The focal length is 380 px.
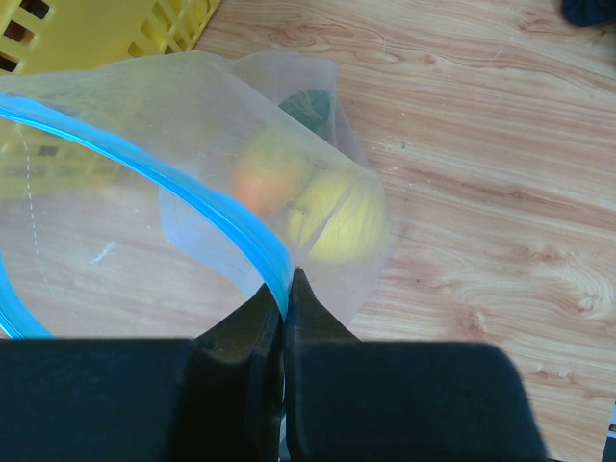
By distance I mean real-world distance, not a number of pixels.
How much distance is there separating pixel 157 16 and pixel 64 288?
281mm

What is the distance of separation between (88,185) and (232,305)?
0.629 ft

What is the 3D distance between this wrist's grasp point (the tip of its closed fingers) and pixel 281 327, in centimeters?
5.3

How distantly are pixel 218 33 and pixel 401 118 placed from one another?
0.203m

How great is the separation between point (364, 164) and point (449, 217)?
101mm

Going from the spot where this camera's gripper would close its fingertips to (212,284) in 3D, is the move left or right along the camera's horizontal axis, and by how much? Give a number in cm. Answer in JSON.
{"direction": "left", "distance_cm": 8.8}

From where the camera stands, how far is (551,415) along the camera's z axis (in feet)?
1.255

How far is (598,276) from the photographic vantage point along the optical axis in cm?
37.6

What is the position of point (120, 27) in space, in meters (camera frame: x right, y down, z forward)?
(-0.122, -0.133, 0.245)

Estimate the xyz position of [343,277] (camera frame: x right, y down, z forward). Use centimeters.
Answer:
(3.7, 4.8, 36.9)

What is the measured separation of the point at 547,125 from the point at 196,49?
35.8cm

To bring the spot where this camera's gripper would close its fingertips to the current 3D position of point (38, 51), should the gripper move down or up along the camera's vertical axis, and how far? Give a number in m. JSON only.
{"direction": "up", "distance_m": 0.113}

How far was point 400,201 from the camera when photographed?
37.6 cm

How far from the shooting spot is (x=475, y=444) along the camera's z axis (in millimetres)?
28

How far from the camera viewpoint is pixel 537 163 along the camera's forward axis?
1.223ft

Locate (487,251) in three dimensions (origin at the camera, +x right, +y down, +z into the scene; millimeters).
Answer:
(184, 23, 377)

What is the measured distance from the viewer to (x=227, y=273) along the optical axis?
378mm

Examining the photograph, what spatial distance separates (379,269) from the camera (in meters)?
0.378

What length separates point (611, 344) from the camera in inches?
14.92

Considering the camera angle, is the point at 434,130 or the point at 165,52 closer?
the point at 165,52

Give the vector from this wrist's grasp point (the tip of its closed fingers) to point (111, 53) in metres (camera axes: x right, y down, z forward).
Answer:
(-0.126, -0.139, 0.104)

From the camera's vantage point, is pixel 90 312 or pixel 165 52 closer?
pixel 165 52

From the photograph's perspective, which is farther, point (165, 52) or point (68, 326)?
point (68, 326)

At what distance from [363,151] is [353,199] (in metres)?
0.051

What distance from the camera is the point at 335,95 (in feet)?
1.223
